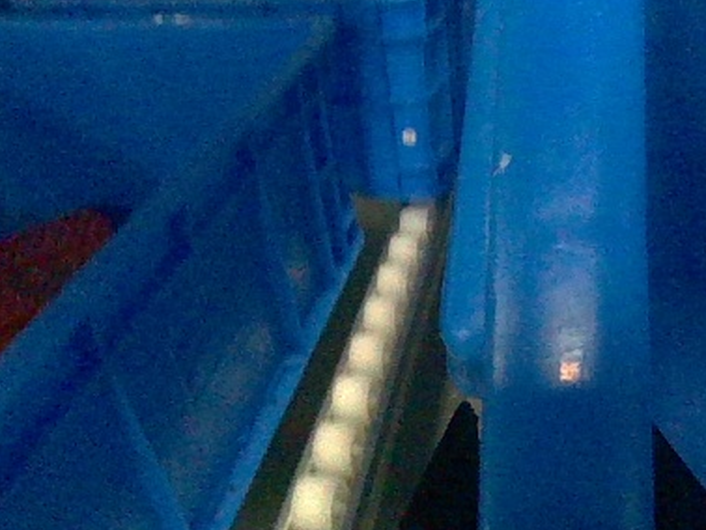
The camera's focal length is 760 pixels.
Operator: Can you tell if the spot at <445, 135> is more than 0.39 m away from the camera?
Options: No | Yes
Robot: Yes
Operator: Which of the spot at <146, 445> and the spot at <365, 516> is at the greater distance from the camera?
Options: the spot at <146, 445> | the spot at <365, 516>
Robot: the spot at <365, 516>
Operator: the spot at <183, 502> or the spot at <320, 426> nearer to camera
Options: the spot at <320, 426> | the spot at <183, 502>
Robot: the spot at <183, 502>
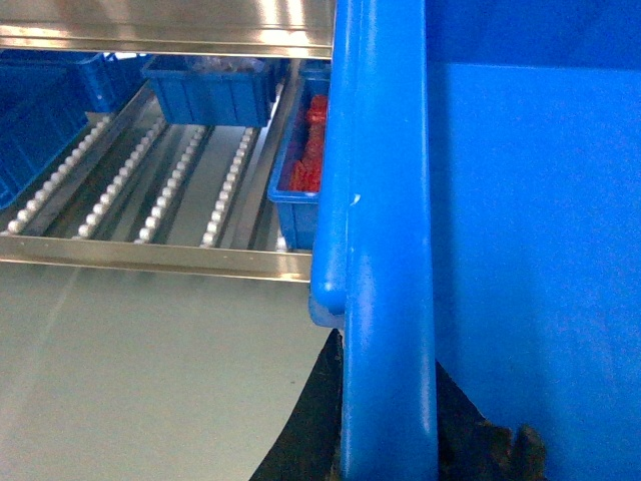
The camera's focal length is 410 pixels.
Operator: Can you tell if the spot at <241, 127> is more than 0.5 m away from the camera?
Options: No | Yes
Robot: Yes
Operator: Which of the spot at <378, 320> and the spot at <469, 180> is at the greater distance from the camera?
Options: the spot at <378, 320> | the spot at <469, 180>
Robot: the spot at <469, 180>
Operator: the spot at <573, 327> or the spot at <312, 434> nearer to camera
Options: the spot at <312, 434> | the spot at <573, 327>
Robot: the spot at <312, 434>
